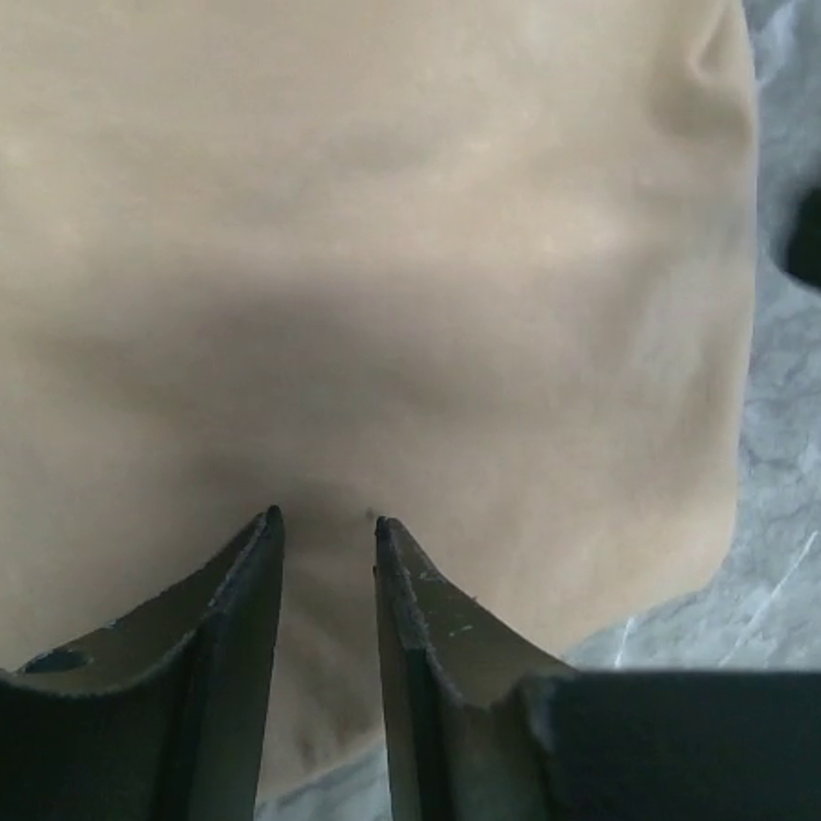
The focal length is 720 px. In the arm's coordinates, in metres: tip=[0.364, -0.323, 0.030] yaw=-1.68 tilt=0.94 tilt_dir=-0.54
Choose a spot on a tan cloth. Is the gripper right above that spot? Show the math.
Tan cloth: at (134, 274)
Going straight down, the gripper lands at: (315, 526)
Error right in the picture ≈ -0.039 m
Error up in the picture ≈ 0.048 m
Picture right, in the arm's axes = (cos(yaw), sin(yaw)) = (cos(-1.68), sin(-1.68)) = (-0.109, -0.994)
Picture up, in the arm's axes = (-sin(yaw), cos(yaw)) = (0.994, -0.109)
Move = error right × picture right + error up × picture up = -0.039 × (-0.109, -0.994) + 0.048 × (0.994, -0.109) = (0.052, 0.034) m
Goal = tip + move = (0.364, -0.323) + (0.052, 0.034) = (0.416, -0.289) m
Distance to move = √(0.052² + 0.034²) = 0.062 m
Lined up (within 0.02 m)? 0.062 ≥ 0.02, so no
